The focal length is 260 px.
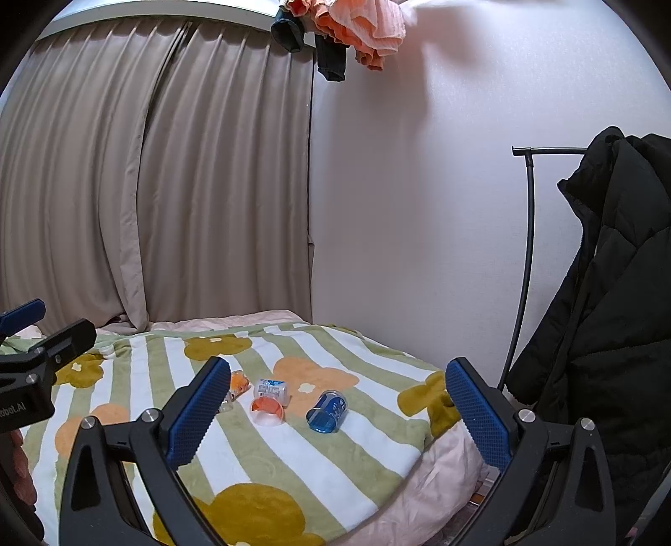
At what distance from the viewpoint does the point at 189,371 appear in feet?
2.092

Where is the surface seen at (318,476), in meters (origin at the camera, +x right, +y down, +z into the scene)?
(-0.029, 0.317, 0.347)

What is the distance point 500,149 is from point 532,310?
1.636 ft

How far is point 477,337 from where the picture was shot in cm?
73.7

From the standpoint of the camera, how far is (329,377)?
2.247 ft

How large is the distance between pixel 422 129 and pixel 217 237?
106.8 centimetres

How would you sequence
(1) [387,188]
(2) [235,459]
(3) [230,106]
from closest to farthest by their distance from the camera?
1. (2) [235,459]
2. (1) [387,188]
3. (3) [230,106]

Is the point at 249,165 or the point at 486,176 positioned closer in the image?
the point at 486,176

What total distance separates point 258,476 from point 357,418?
0.249 m

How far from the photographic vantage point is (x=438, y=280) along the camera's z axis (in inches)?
33.36

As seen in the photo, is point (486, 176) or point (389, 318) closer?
point (486, 176)

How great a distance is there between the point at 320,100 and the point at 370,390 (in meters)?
1.555

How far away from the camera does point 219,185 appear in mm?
1149

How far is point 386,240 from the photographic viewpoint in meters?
1.020

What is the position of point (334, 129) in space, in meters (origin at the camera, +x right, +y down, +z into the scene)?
(-0.011, -0.849, 1.200)

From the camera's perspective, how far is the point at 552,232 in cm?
51.7

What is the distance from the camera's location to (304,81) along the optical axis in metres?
1.284
